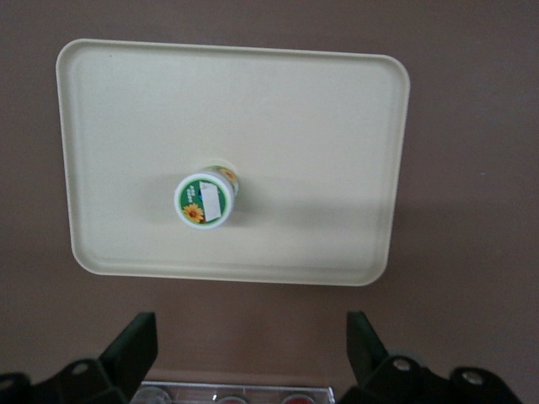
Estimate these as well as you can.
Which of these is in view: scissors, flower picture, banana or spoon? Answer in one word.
Flower
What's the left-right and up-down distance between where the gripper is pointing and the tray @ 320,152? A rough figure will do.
In the plane normal to the approach direction, the tool must move to align with the tray @ 320,152 by 2 inches to the right and 3 inches up.
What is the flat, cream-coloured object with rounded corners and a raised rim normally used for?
It is a tray, normally used for carrying or holding items such as food and dishes.
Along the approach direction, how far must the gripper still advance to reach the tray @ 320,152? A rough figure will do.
The fingertips would come level with the tray @ 320,152 after a forward move of 9 inches.
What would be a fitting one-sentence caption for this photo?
A small round container with a green and yellow label stands on a cream tray above a brown surface.
